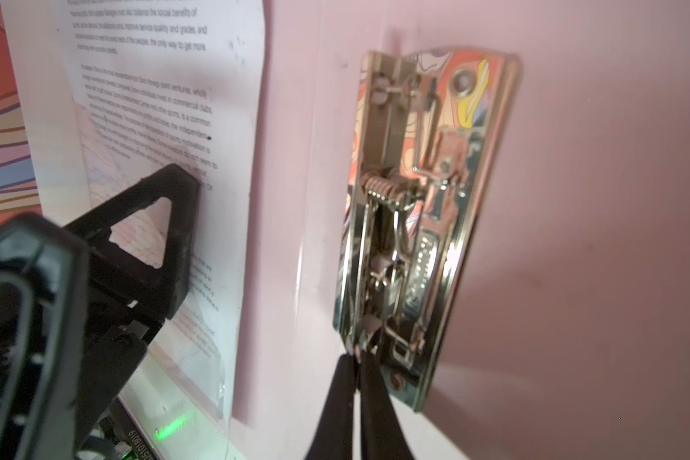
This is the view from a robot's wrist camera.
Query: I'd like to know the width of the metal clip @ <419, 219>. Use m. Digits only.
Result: 0.034
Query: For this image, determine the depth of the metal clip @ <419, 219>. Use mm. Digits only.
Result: 74
